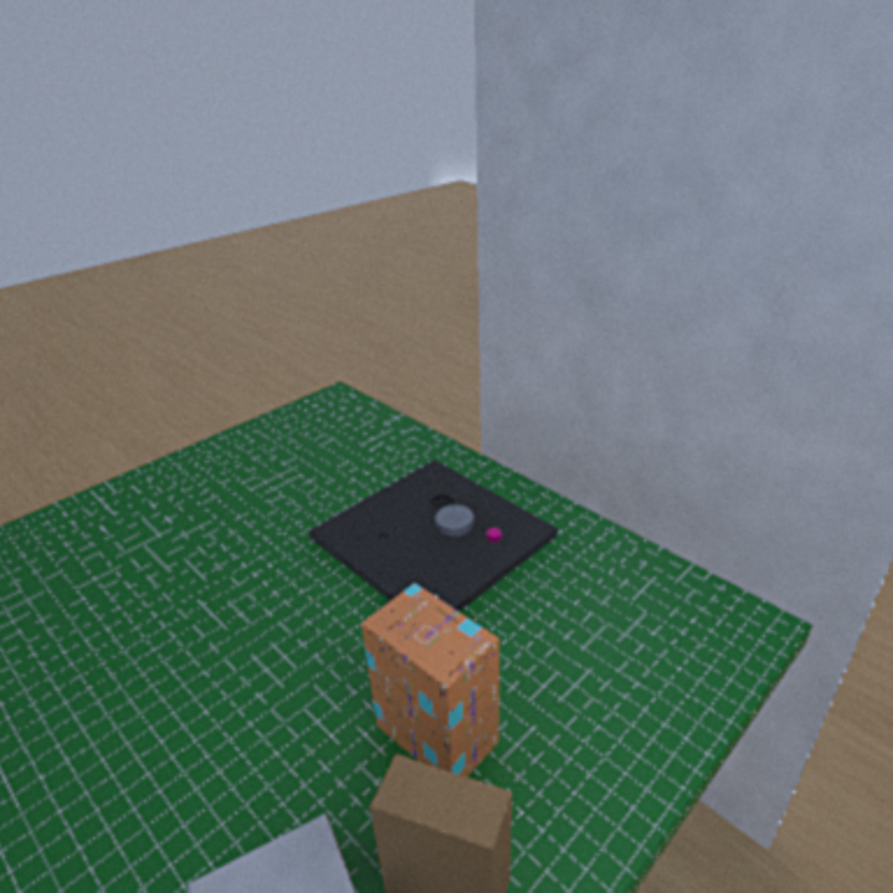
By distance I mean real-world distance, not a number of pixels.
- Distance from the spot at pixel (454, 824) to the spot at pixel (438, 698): 0.093 meters
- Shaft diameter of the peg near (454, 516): 0.043 meters
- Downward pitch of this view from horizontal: 33 deg
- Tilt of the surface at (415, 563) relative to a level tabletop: 0 deg
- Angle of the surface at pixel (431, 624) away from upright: 90 deg
